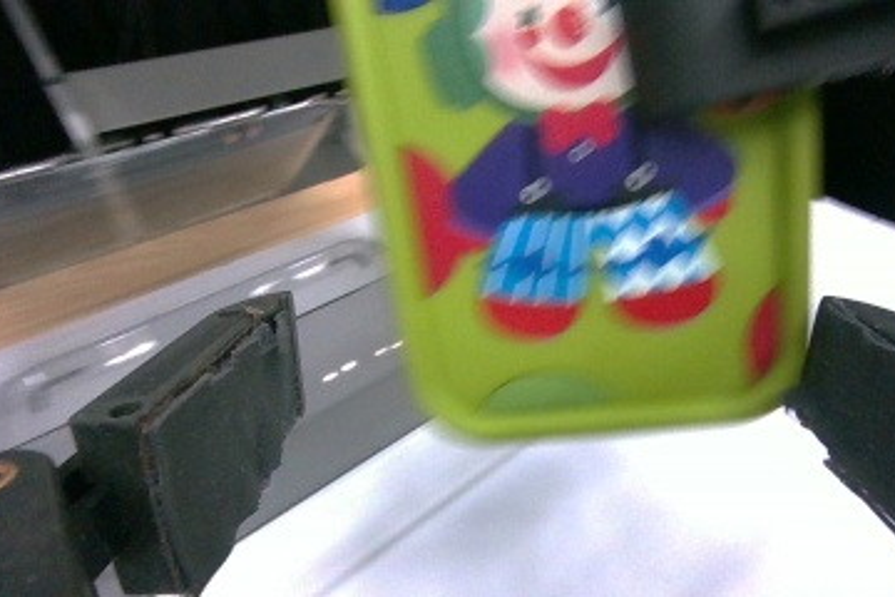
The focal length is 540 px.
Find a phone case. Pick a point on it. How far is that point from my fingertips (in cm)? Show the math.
Where the fingertips would meet: at (545, 334), depth: about 11.4 cm
Phone case: at (597, 232), depth: about 8.7 cm
Ahead = object depth - fingertip depth = 8.7 - 11.4 = -2.7 cm
Right of the fingertips: about 0.6 cm
Down from the fingertips: about -1.8 cm
Total distance = sqrt(ahead^2 + right^2 + down^2) = sqrt((-2.7)^2 + 0.6^2 + (-1.8)^2) = 3.3 cm
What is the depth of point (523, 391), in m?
0.095
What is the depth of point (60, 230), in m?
0.272
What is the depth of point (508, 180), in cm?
8.7
